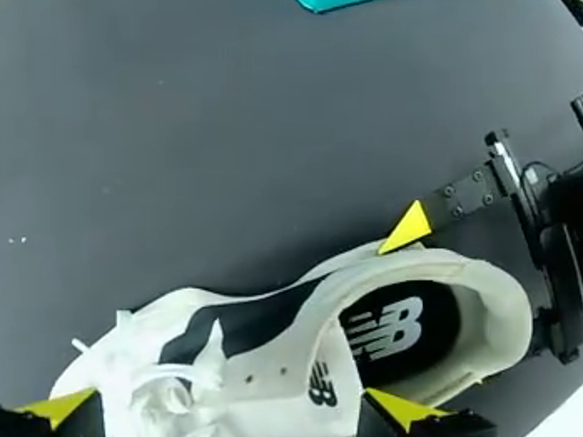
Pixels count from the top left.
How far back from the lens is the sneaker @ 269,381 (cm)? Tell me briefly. 12.8 centimetres.
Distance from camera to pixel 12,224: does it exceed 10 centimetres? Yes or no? yes
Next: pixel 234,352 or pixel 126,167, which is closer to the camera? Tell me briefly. Going with pixel 234,352.
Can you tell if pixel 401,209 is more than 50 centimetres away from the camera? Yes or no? no
